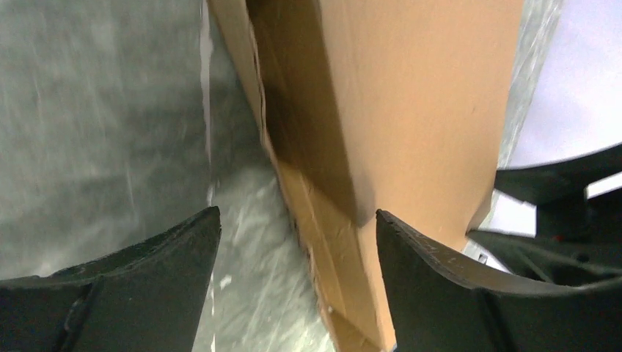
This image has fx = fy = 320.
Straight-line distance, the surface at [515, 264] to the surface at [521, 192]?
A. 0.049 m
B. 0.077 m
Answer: B. 0.077 m
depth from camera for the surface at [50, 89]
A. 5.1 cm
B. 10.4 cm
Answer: B. 10.4 cm
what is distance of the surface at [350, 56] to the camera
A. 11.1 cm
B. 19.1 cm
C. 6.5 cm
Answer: A. 11.1 cm
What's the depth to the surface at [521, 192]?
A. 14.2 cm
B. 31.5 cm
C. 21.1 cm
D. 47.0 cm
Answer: B. 31.5 cm
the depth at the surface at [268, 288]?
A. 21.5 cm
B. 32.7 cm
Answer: A. 21.5 cm
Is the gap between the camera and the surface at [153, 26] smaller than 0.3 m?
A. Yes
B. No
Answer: A. Yes
